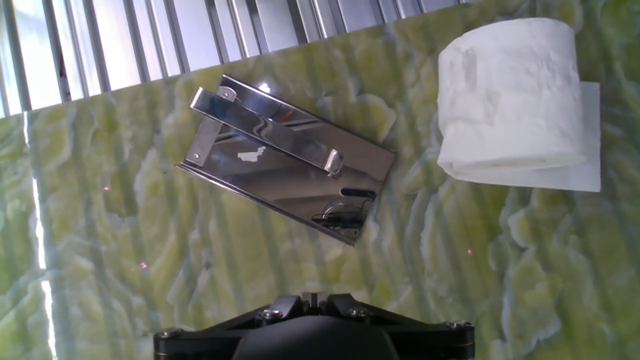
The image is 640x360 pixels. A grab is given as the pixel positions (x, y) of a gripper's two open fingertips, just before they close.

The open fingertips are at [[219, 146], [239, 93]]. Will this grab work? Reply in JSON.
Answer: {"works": true}

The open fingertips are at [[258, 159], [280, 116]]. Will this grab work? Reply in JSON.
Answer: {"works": true}

